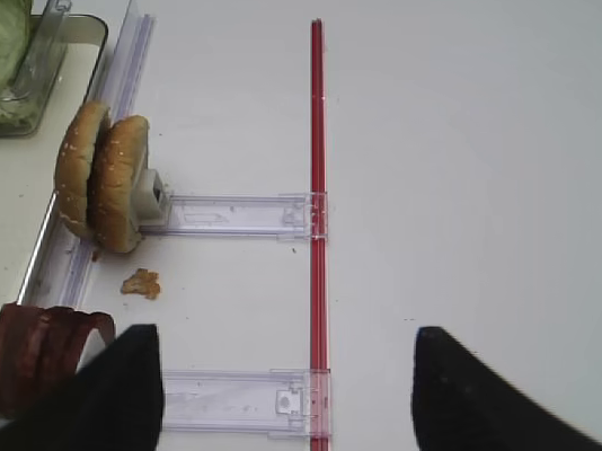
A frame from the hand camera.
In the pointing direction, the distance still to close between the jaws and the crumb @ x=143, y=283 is 23.0 centimeters.
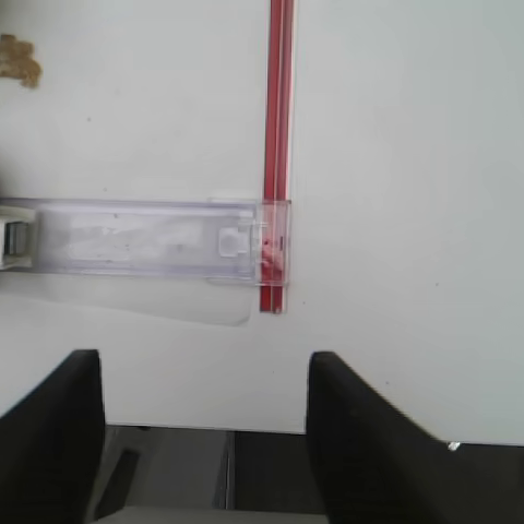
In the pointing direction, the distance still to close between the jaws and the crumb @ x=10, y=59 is 15.4 centimeters.
